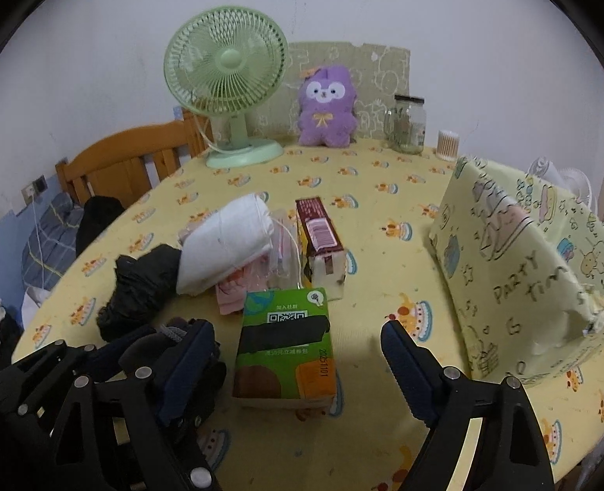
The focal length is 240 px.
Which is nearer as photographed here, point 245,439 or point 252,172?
point 245,439

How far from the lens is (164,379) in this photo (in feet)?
0.201

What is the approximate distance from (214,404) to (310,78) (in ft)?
2.052

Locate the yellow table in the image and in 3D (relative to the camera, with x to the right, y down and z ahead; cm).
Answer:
(377, 193), at (10.5, -7.2, 31.9)

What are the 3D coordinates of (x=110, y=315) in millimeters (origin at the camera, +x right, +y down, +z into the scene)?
(-143, 50, 131)

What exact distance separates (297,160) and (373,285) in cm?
33.7

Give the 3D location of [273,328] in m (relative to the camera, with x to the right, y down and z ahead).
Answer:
(-0.016, 0.046, 0.129)

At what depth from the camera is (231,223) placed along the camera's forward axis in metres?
0.183

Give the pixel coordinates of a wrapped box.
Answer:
(526,272)

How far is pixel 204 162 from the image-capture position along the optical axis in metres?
0.493

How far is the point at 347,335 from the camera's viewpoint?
5.93 inches

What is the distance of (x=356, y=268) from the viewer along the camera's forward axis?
0.202m

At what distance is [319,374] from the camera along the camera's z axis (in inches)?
4.17

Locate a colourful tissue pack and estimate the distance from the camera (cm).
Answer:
[286, 371], 10.8 cm

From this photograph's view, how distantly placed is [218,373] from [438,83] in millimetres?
740

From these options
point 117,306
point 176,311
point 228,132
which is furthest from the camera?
point 228,132

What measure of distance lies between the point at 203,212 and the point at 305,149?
0.310m

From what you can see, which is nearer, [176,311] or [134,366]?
[134,366]

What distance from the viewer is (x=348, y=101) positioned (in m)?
0.477

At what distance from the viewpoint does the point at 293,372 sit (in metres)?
0.108
